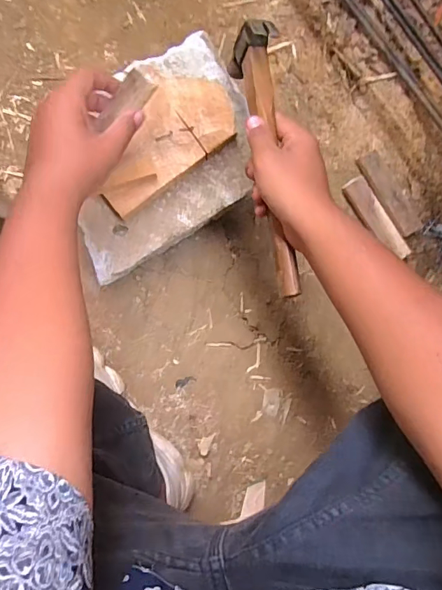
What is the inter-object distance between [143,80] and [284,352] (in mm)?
389

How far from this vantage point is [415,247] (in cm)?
62.8

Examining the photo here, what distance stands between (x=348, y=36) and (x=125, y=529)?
2.120ft

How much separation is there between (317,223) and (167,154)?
0.23 metres

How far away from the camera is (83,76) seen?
39.8 cm

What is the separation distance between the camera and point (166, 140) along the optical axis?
51.5cm

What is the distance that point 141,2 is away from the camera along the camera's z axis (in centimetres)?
61.6

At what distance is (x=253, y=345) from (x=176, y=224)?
0.21 metres

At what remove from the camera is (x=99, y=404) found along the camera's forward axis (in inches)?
19.83

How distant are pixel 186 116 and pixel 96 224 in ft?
0.55

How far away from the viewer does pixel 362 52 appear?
612 mm

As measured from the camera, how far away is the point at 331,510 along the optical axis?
322 mm

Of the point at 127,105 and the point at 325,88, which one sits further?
the point at 325,88

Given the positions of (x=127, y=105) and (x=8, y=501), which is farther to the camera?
(x=127, y=105)

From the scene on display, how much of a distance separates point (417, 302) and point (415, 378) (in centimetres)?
5.0

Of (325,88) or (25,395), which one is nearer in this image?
(25,395)

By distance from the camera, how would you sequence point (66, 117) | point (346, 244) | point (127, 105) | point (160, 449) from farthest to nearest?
point (160, 449), point (127, 105), point (66, 117), point (346, 244)

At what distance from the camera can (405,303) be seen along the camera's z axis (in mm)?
300

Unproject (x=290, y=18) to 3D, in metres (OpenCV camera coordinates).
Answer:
(0.095, -0.380, 0.614)

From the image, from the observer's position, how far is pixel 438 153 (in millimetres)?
622

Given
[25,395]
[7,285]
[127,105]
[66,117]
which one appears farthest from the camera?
[127,105]

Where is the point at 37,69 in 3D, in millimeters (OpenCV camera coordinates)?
(-255, -314, 624)

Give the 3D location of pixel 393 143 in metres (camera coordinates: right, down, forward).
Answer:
(0.237, -0.208, 0.616)
